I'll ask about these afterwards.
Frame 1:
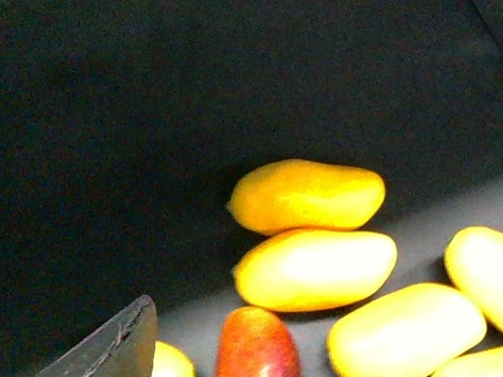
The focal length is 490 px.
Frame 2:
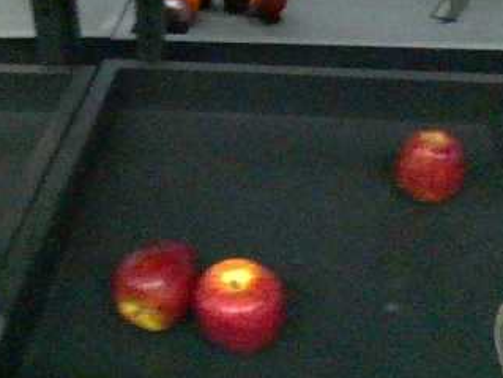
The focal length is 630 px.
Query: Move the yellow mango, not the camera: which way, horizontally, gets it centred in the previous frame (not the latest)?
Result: Left
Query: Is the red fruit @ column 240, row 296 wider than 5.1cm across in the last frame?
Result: Yes
